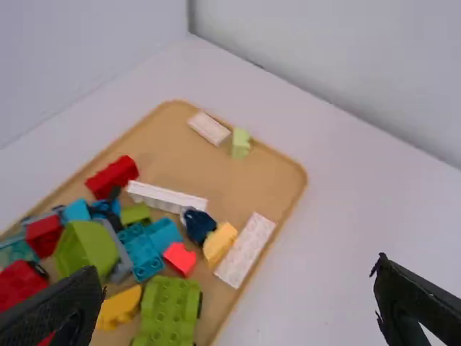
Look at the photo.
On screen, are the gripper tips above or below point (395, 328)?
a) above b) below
a
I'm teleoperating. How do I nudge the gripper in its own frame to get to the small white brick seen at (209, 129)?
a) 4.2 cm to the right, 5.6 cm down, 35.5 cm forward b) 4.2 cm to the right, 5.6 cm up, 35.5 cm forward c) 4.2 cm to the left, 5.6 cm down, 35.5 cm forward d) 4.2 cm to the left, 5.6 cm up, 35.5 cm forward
c
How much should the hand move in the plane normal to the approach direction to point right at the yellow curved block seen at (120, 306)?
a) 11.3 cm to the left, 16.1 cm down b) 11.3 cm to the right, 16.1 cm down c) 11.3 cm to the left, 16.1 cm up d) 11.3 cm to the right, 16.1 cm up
a
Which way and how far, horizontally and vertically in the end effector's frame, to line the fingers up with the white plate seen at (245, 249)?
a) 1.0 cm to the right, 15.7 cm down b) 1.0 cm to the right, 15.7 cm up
a
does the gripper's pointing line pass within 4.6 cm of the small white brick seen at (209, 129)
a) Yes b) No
b
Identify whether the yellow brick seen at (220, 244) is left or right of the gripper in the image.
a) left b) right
a
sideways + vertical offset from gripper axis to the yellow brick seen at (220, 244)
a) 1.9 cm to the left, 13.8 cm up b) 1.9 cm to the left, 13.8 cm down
b
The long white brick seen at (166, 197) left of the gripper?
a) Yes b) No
a
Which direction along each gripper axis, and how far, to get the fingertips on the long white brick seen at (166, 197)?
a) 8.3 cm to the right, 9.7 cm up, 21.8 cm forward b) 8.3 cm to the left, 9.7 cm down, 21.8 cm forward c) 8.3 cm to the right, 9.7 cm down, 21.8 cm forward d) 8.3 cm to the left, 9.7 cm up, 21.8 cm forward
b
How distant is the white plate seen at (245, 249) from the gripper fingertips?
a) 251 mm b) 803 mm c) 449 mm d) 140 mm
a
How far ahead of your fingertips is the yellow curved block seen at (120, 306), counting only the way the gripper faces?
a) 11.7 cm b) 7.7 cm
a
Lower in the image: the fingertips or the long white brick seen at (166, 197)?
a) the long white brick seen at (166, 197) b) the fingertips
b
